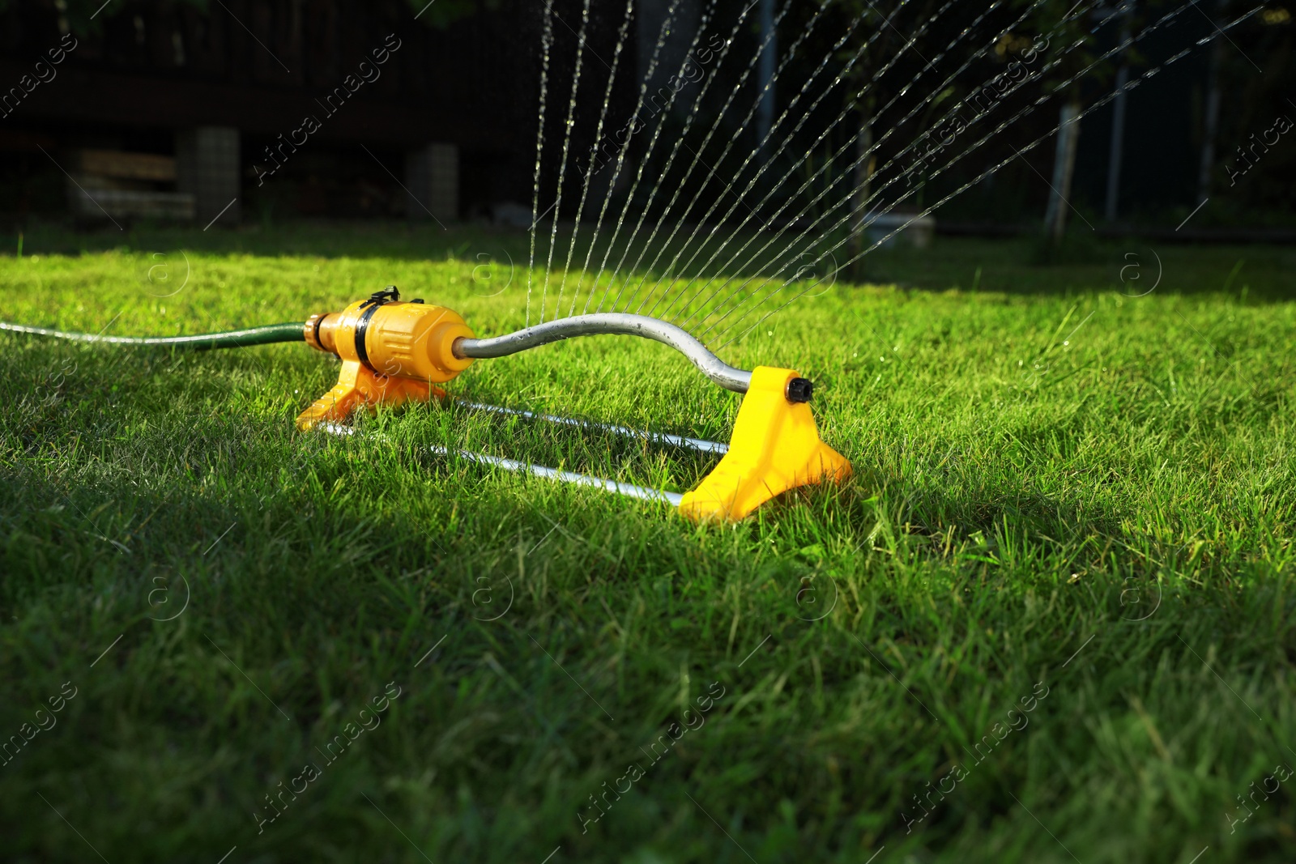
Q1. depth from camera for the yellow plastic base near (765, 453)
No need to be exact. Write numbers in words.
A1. one hundred fourteen centimetres

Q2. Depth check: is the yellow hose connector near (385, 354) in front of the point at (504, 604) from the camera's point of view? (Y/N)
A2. N

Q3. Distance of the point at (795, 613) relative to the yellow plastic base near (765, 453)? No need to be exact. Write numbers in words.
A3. nineteen centimetres

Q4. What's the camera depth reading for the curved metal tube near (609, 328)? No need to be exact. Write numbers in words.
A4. one hundred twenty-eight centimetres

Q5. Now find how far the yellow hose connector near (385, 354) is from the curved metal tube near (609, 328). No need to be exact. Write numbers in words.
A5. twenty-eight centimetres

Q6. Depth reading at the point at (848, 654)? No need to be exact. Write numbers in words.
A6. ninety-five centimetres

